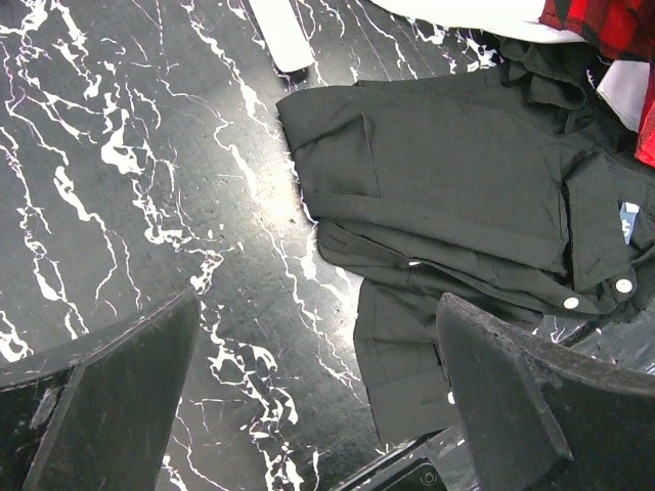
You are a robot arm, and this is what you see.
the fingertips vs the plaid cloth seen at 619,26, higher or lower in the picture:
lower
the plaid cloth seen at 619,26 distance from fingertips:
39 cm
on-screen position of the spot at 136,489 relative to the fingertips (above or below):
below
